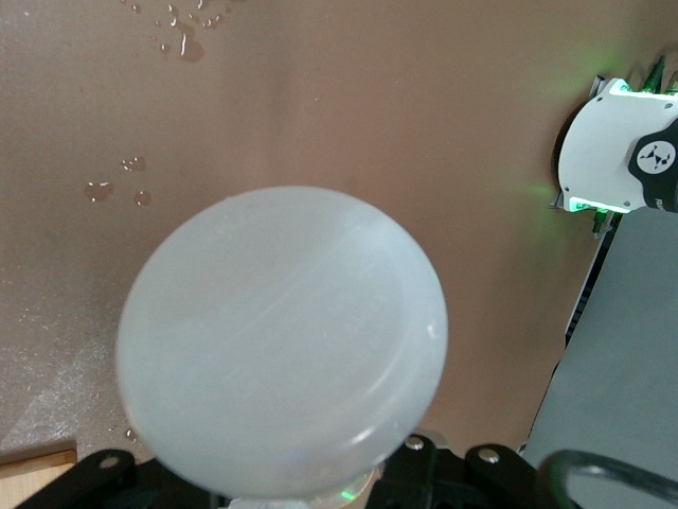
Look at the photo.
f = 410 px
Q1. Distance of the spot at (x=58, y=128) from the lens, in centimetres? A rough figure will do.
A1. The camera is 27 centimetres from the spot at (x=58, y=128).

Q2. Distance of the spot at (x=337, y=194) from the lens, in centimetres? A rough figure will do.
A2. The camera is 13 centimetres from the spot at (x=337, y=194).

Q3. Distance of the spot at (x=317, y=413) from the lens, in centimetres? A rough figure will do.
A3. The camera is 10 centimetres from the spot at (x=317, y=413).

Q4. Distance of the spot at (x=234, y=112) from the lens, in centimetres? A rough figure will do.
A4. The camera is 33 centimetres from the spot at (x=234, y=112).

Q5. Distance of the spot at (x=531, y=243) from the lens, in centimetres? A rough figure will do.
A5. The camera is 62 centimetres from the spot at (x=531, y=243).

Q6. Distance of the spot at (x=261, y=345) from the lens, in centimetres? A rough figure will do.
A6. The camera is 11 centimetres from the spot at (x=261, y=345).

